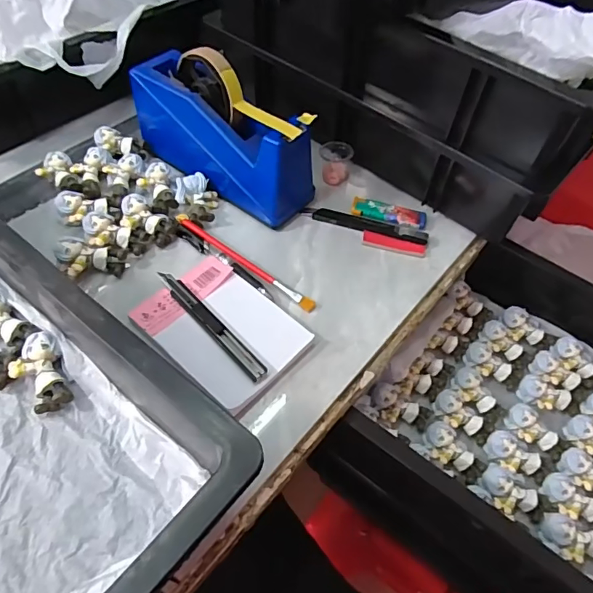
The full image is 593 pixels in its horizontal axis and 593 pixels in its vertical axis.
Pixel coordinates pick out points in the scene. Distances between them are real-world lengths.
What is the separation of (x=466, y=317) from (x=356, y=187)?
20.9 centimetres

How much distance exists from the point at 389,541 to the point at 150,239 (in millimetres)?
469

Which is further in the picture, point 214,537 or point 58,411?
point 58,411

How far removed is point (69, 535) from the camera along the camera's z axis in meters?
0.31

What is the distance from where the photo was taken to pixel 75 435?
1.130 feet

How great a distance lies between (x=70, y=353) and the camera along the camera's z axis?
14.32 inches

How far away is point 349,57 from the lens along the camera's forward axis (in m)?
0.46

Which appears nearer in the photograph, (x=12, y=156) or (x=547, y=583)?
(x=547, y=583)

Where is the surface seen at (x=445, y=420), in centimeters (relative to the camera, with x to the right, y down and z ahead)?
(15.6, 13.0, 49.3)

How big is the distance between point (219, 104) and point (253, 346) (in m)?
0.24

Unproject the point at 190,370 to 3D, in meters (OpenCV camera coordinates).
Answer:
(-0.083, 0.058, 0.368)

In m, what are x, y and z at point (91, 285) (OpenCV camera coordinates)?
(-0.189, -0.010, 0.433)

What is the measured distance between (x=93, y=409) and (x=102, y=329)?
0.306 ft

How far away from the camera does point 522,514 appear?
0.46 metres

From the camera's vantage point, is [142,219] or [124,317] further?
[142,219]

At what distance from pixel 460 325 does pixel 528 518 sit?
8.53 inches

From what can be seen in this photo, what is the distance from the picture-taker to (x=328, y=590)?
18.10 inches

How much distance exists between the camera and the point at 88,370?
363 millimetres

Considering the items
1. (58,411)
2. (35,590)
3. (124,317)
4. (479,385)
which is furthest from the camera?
(479,385)

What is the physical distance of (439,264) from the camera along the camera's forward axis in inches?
18.74

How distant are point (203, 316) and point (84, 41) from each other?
0.36 metres

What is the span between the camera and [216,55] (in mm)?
448

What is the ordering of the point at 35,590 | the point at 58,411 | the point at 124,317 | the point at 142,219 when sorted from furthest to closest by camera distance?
the point at 142,219 → the point at 124,317 → the point at 58,411 → the point at 35,590
